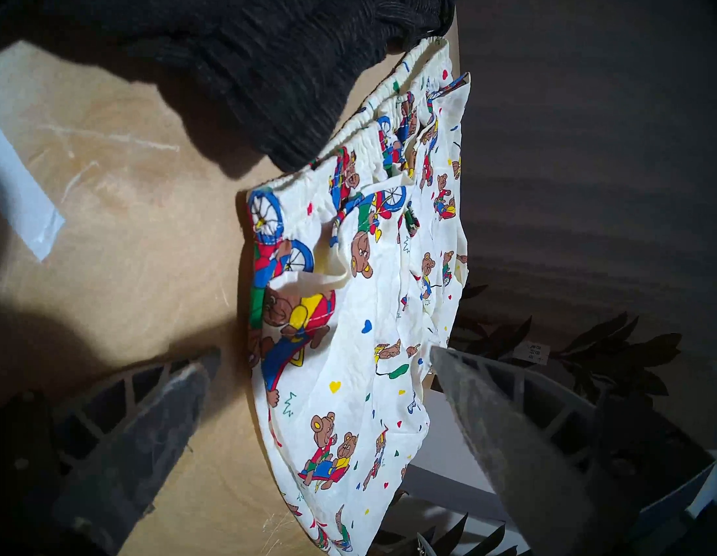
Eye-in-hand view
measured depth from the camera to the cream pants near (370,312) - 19.6 cm
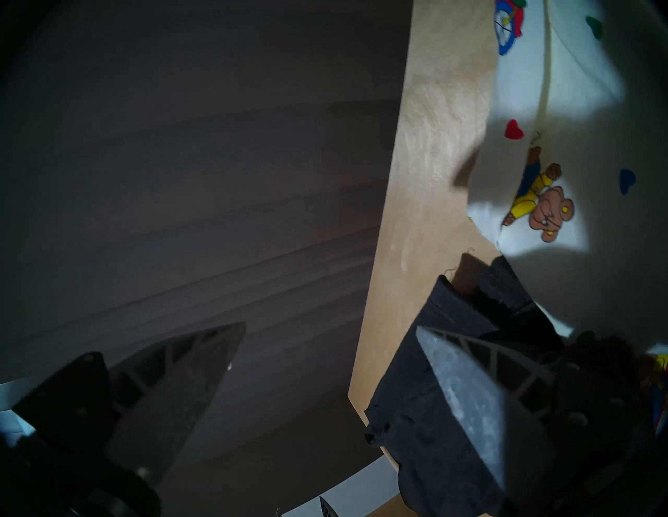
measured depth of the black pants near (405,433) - 35.3 cm
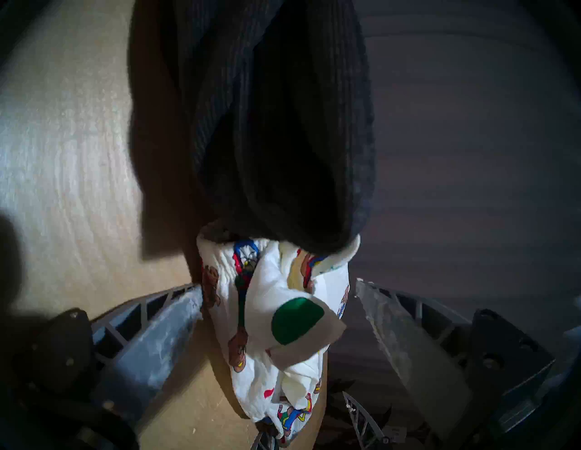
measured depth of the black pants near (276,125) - 6.6 cm
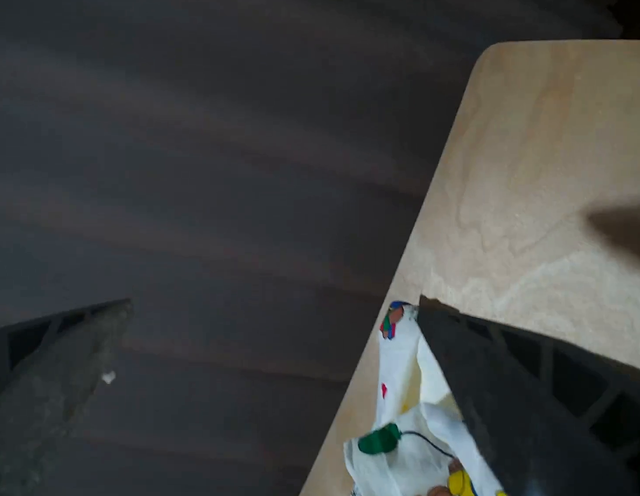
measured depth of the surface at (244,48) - 68.4 cm
